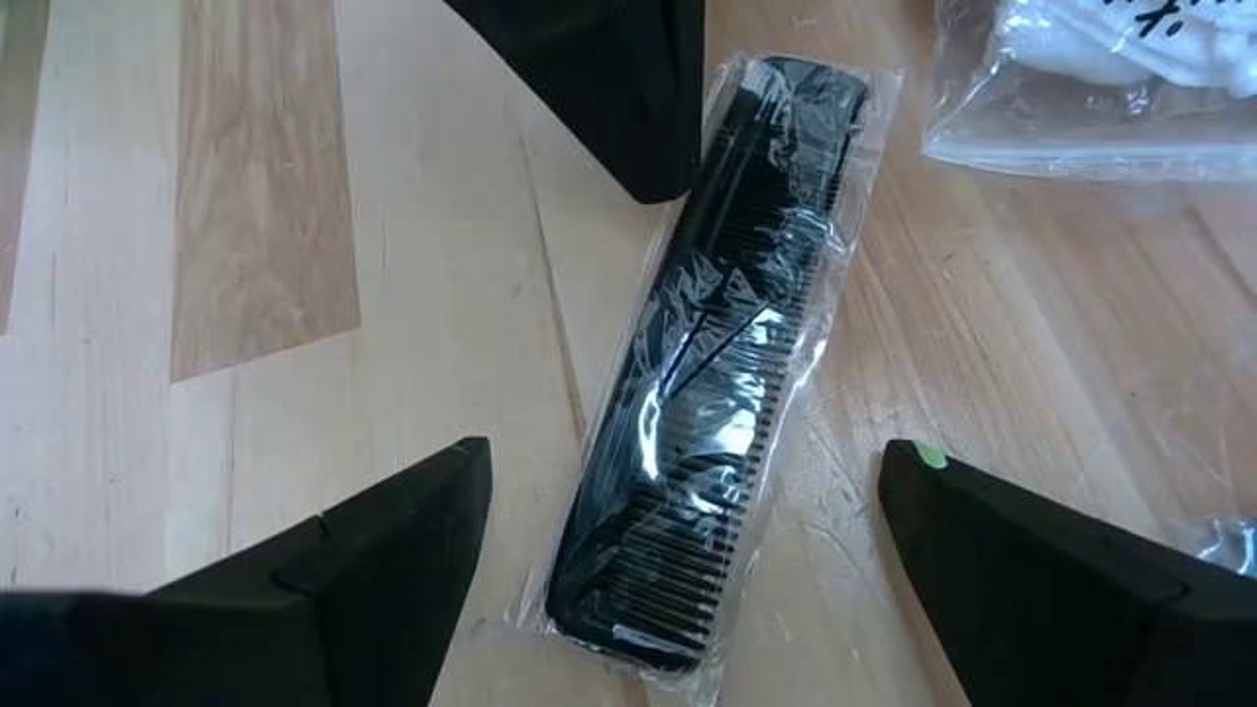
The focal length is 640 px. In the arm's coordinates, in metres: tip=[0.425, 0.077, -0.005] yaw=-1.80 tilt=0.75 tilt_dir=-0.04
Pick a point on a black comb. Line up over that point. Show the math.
Black comb: at (678, 452)
Spot straight below the gripper: (694, 473)
Gap right in the image ~ -0.003 m
Gap up in the image ~ 0.004 m
Image right, in the arm's axes = (cos(yaw), sin(yaw)) = (cos(-1.80), sin(-1.80)) = (-0.227, -0.974)
Image up, in the arm's axes = (-sin(yaw), cos(yaw)) = (0.974, -0.227)
Move = gap right * image right + gap up * image up = -0.003 * (-0.227, -0.974) + 0.004 * (0.974, -0.227) = (0.005, 0.002) m
Goal = tip + move = (0.425, 0.077) + (0.005, 0.002) = (0.430, 0.079) m
Distance to move = sqrt(0.005**2 + 0.002**2) = 0.005 m
Lined up to begin with (within 0.02 m)? 0.005 < 0.02, so yes
